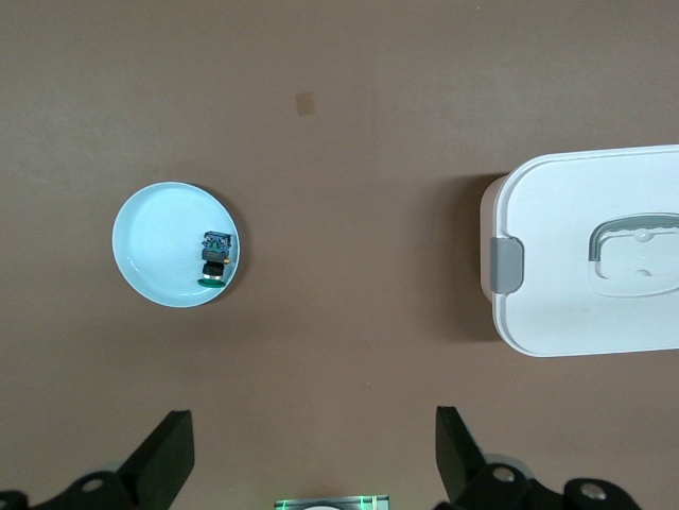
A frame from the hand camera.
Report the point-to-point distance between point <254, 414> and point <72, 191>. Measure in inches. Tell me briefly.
Approximately 17.4 inches.
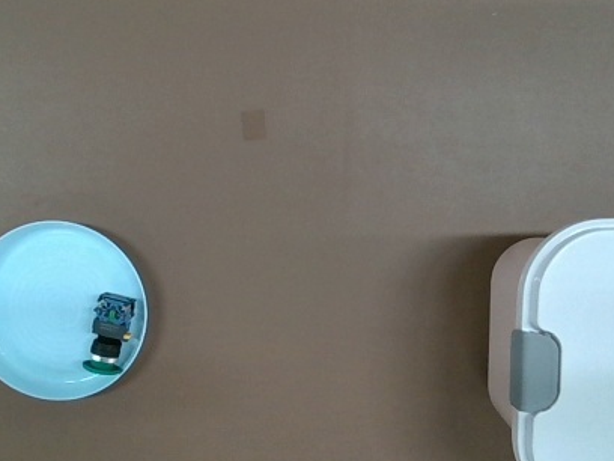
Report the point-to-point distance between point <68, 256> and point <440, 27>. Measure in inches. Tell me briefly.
Approximately 17.5 inches.
